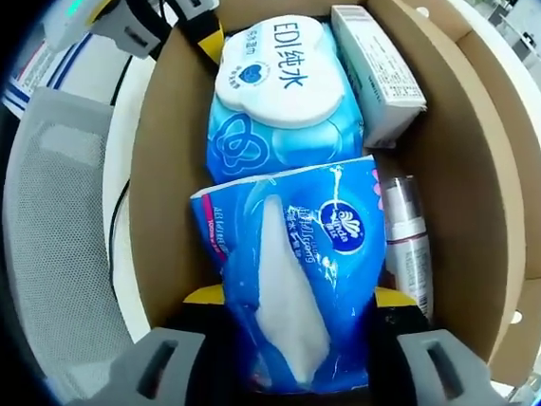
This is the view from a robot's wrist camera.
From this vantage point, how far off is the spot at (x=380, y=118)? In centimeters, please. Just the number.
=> 9.4
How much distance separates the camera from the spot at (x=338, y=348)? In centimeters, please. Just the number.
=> 6.9
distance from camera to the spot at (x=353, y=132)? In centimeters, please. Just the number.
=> 9.2
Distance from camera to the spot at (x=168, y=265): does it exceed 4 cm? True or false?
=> True.
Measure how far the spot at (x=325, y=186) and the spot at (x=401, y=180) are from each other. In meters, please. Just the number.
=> 0.073
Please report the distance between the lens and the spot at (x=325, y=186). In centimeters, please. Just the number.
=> 7.6
